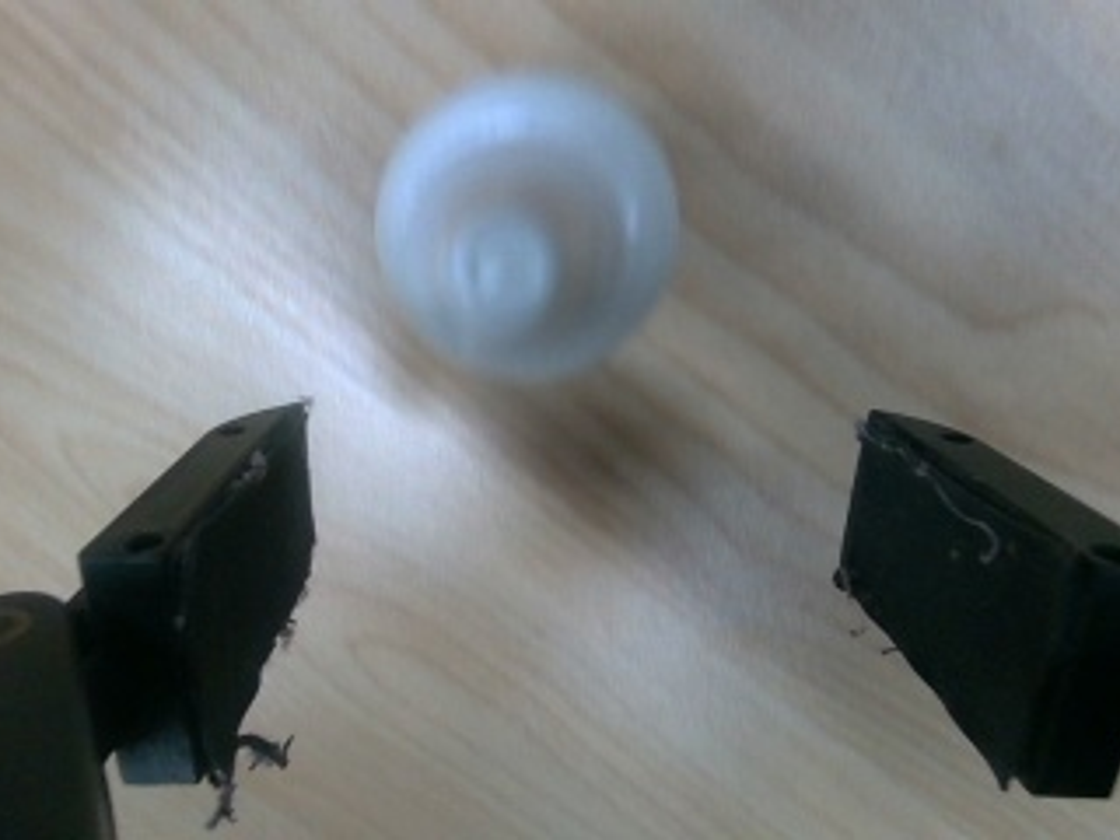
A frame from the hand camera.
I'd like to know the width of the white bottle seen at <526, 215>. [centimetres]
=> ~4.8 cm
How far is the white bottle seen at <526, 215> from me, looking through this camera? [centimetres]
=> ~12.4 cm
